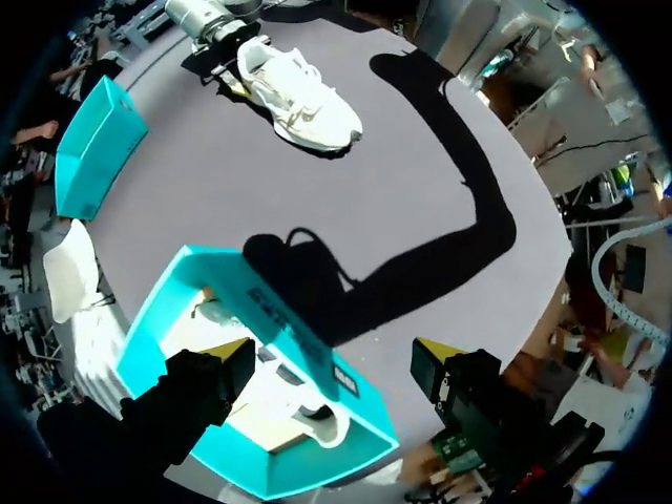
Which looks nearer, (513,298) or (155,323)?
(155,323)

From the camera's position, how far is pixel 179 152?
0.335m

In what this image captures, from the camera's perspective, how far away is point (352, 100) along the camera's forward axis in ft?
1.135

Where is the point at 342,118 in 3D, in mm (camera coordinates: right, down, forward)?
(13, -203, 279)

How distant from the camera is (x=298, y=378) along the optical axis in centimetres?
26.7

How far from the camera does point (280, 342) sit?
0.228 m

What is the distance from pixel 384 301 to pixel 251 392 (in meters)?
0.246

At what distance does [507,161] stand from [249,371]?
584 millimetres

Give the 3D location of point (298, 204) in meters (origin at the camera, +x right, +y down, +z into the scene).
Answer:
(-0.057, -0.084, 0.345)

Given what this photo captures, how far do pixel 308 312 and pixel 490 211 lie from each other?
1.303 feet

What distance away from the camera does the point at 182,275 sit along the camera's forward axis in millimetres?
234

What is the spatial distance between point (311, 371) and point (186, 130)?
1.640 feet

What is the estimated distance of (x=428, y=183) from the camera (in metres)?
0.352

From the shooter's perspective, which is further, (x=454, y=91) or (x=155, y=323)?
(x=454, y=91)

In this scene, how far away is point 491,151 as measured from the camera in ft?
1.172

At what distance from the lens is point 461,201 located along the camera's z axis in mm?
355

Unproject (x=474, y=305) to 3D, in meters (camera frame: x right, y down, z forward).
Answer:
(0.267, 0.092, 0.357)

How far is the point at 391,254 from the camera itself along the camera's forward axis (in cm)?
35.0

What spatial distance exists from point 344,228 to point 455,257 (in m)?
0.204

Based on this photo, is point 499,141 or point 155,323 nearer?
point 155,323

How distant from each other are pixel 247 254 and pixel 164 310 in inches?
6.51
